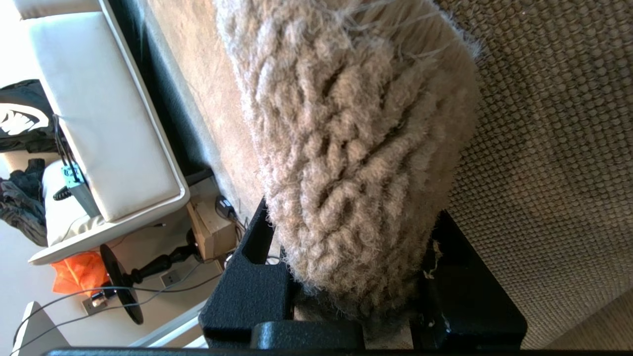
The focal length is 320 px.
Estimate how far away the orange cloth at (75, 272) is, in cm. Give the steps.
Physical span: about 14.1 cm
Edges: (55, 277), (104, 266)
Span in pixels = sqrt((104 - 55)^2 + (277 - 266)^2) = 50 px
Depth = focal length * physical span / span in pixels = 320 * 14.1 / 50 = 90.2 cm
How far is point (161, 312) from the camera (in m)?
1.013
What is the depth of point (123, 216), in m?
0.784
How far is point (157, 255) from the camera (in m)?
1.019
